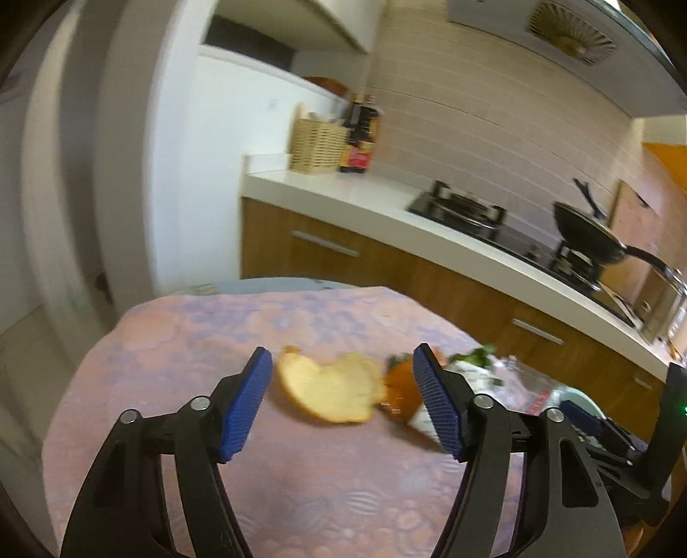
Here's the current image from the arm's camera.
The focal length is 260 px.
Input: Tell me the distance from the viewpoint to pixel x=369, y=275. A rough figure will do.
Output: 52 cm
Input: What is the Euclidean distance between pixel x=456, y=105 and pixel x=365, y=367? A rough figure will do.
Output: 97 cm
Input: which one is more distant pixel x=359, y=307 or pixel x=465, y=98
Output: Pixel x=465, y=98
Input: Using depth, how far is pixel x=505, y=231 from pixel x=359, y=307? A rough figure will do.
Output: 55 cm
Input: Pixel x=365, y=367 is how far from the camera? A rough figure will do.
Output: 26 cm
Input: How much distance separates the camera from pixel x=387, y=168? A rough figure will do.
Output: 95 cm
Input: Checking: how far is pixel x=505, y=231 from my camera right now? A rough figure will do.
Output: 65 cm
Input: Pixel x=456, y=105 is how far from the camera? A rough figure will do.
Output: 74 cm
